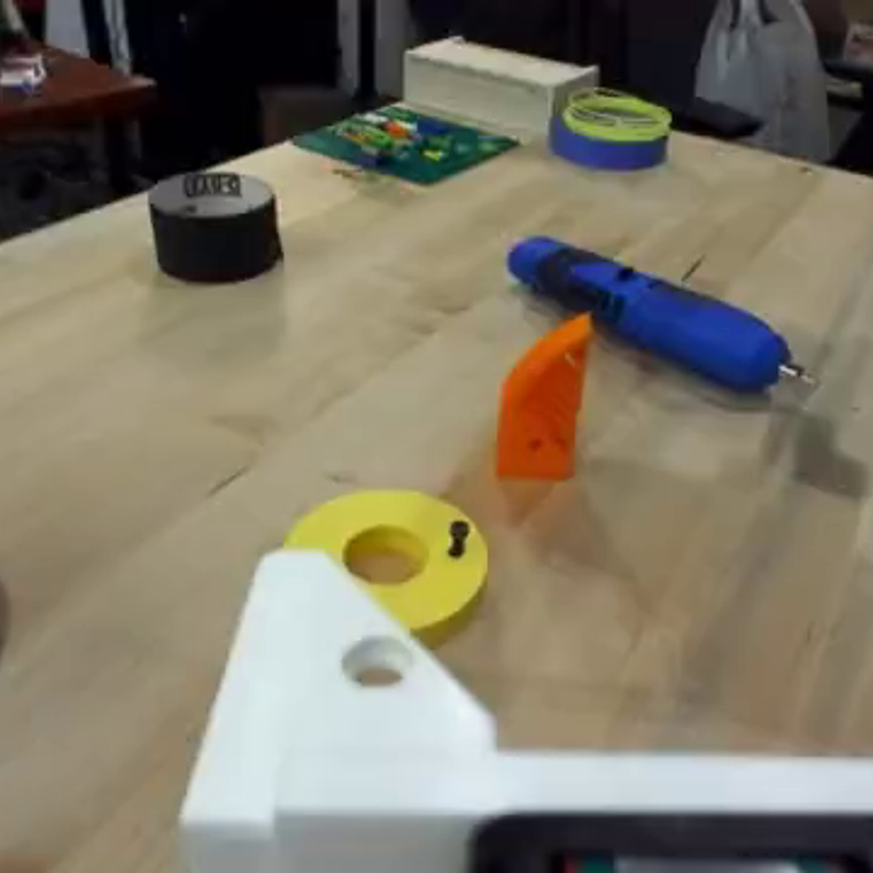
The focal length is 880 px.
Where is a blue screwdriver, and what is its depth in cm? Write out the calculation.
Pixel: (682, 326)
Edge pixels: (515, 248), (808, 382)
Size in pixels = sqrt((808 - 515)^2 + (382 - 248)^2) = 322 px
Actual size ≈ 21.6 cm
Distance from the camera = focal length * actual size / size in pixels = 880 * 21.6 / 322 = 59.0 cm
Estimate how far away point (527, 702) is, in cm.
34.6
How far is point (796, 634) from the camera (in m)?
0.39
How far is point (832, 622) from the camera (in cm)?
39.2
